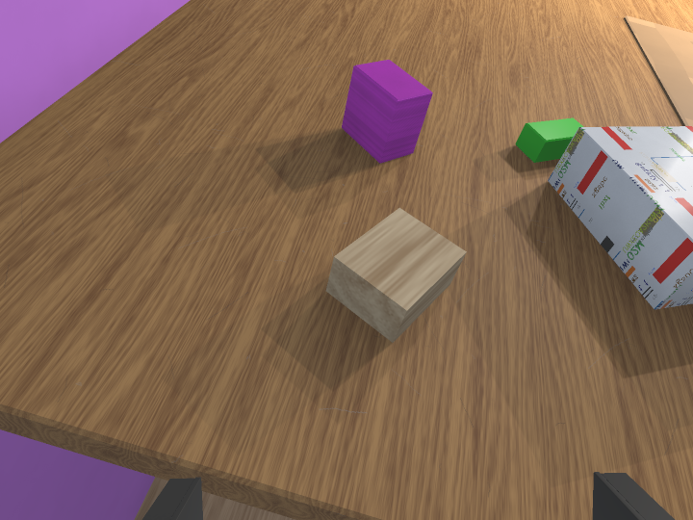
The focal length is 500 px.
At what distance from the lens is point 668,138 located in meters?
0.38

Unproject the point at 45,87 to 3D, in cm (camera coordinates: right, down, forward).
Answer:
(-20.4, -11.7, 34.3)

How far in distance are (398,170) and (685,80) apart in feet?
1.48

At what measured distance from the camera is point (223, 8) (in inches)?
20.11

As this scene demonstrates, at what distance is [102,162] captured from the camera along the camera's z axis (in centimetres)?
32.2

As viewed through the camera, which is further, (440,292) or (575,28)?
(575,28)

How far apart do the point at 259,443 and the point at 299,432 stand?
0.72 inches

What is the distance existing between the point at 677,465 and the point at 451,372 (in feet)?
0.38

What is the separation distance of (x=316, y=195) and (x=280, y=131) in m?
0.08

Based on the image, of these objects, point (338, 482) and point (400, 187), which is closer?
point (338, 482)

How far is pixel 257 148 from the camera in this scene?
0.36 metres

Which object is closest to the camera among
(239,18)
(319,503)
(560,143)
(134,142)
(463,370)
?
(319,503)

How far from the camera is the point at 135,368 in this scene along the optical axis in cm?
23.1

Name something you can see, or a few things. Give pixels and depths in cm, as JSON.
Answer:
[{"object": "block", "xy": [394, 273], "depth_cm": 26.2}, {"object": "box", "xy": [636, 203], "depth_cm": 32.5}]

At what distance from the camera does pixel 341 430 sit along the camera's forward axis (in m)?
0.23

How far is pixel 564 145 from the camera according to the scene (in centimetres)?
41.4

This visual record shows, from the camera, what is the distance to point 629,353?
0.29 m

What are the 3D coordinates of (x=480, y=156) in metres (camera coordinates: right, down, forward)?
(0.108, -0.084, 0.408)
